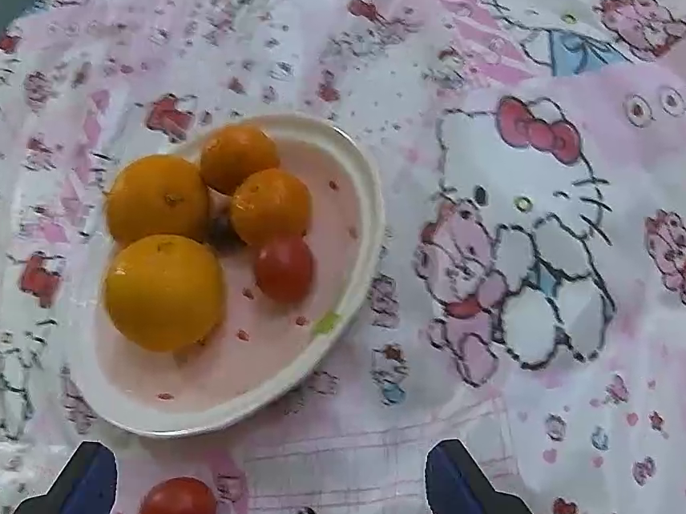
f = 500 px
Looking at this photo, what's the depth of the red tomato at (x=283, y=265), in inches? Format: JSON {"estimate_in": 9}
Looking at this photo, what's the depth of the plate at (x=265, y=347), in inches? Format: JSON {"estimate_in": 9}
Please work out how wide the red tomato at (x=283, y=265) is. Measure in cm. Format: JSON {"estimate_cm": 3}
